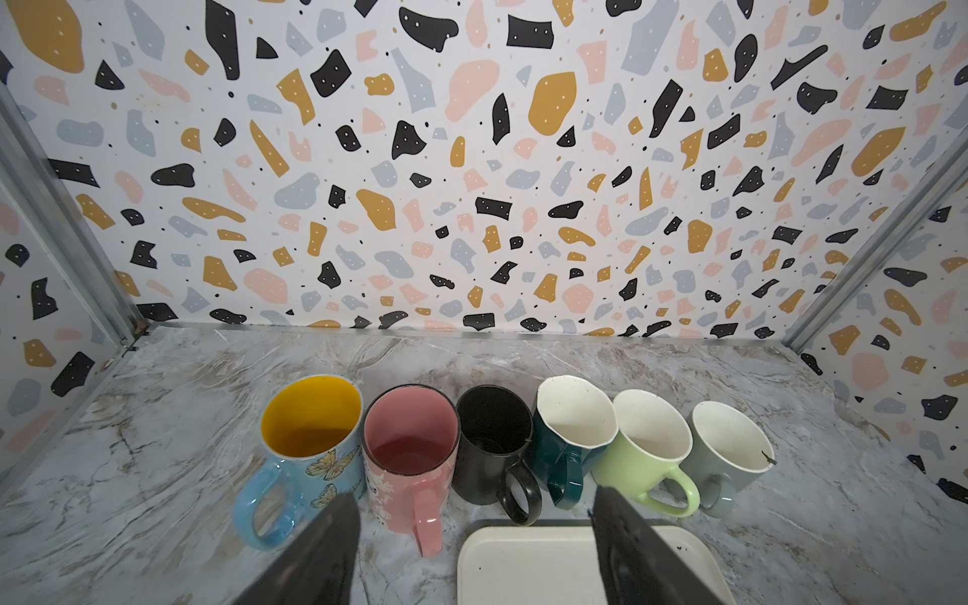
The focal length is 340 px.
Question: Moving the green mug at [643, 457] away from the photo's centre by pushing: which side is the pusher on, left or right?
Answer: left

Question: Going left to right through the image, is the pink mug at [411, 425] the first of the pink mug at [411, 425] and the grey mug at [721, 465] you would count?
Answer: yes

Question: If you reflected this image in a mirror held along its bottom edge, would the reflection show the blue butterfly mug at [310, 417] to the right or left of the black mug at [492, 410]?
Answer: left

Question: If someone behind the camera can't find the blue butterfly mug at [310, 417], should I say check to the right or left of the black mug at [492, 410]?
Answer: left

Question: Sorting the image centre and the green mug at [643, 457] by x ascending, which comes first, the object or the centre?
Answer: the centre

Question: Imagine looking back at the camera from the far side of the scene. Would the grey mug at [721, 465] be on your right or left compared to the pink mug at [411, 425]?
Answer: left

